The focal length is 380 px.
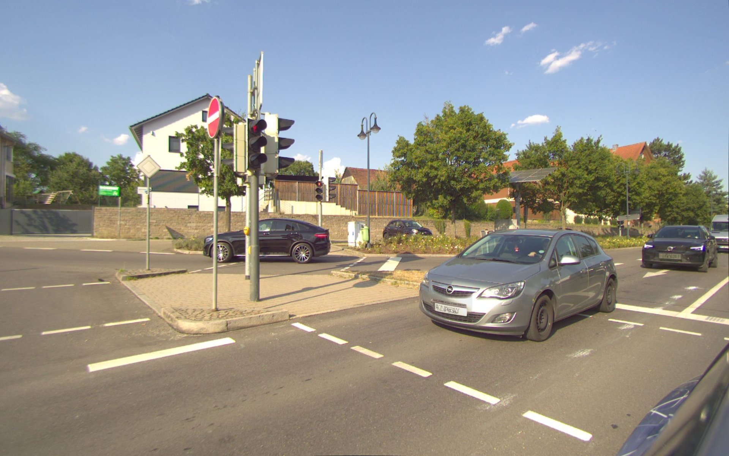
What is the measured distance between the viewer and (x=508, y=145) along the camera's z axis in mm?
20571

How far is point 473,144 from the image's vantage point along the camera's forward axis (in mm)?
20292

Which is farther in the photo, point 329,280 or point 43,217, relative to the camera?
point 43,217

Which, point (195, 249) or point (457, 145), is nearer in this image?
point (195, 249)

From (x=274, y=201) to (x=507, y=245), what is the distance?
28.5 meters

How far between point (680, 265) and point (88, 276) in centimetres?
1987

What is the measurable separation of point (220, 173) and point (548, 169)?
22508 mm

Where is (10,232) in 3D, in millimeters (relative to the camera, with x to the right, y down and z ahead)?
(-22900, 540, 24725)

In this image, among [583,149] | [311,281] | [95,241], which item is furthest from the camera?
[583,149]

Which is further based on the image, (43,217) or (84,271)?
(43,217)

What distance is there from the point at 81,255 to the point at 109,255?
1.01 m

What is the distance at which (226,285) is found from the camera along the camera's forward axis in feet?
27.6

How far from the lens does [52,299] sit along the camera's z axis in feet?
22.9

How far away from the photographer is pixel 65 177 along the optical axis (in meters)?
49.9

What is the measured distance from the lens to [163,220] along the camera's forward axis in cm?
2770

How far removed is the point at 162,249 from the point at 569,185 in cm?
2620

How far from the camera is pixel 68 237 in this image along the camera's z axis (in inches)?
933

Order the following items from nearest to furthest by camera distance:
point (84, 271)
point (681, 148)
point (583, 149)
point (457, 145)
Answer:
1. point (84, 271)
2. point (457, 145)
3. point (583, 149)
4. point (681, 148)

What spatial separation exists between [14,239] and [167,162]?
12.9 metres

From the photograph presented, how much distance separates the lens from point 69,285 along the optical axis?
27.2ft

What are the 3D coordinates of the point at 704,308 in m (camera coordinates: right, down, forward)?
(6.29, 1.49, 6.87)

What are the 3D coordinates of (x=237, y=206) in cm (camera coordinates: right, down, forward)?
(-1121, -155, 3447)

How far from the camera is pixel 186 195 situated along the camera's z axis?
32.8m
